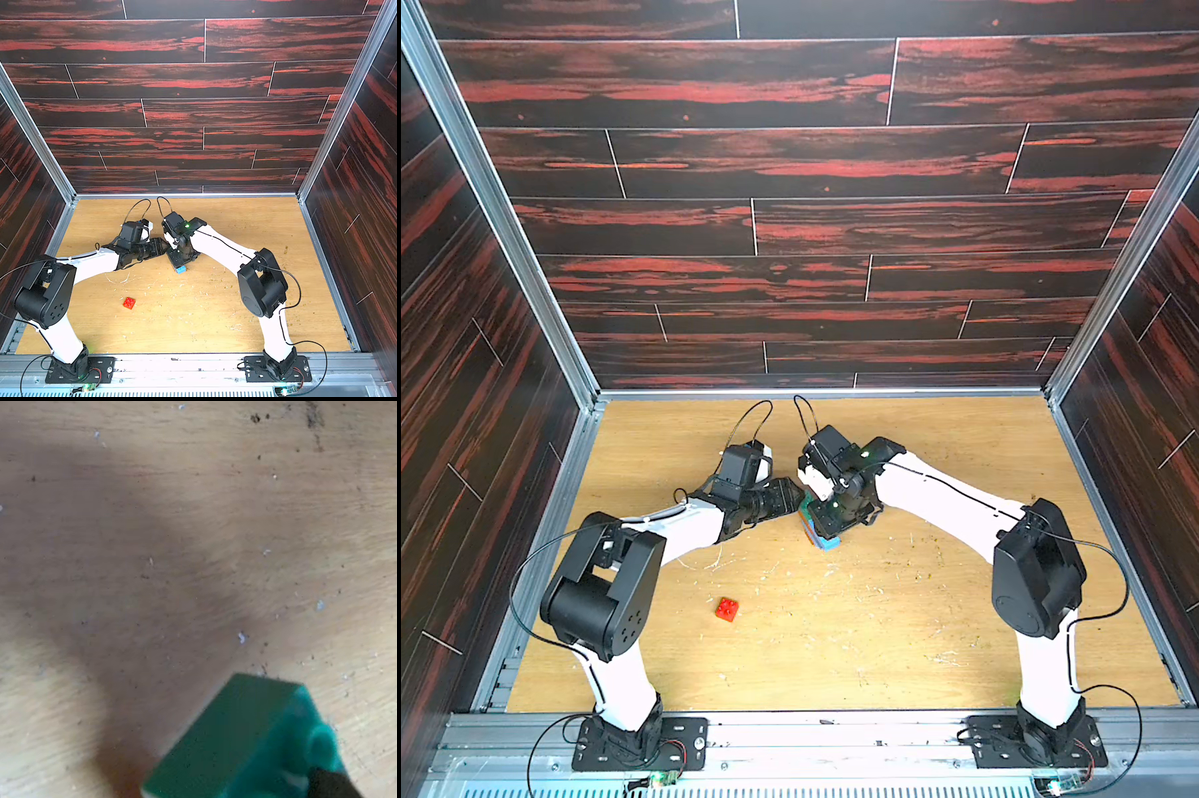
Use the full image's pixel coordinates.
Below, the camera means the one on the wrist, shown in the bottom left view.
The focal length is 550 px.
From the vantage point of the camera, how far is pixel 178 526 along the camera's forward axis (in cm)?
18.6

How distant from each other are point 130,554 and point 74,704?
45mm

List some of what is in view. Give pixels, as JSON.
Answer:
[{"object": "green brick", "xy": [223, 749]}]

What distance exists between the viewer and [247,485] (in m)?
0.21

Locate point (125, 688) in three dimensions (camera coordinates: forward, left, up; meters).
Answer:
(0.174, 0.023, -0.025)

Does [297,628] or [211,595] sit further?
[297,628]

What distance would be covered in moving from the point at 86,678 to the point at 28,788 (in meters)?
0.03

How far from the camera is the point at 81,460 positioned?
6.31 inches

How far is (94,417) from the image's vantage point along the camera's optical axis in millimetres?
163

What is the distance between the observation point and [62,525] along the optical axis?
157 millimetres

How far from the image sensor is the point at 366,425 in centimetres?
26.3

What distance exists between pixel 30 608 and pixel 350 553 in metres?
0.15

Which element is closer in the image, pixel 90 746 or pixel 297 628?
pixel 90 746

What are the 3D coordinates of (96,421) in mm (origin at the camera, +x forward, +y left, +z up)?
(164, 32, 52)

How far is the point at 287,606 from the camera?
8.83 inches

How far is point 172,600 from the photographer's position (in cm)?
18.5

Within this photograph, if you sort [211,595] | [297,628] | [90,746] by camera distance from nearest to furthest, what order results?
[90,746]
[211,595]
[297,628]

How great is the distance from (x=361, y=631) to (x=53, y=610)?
0.15m
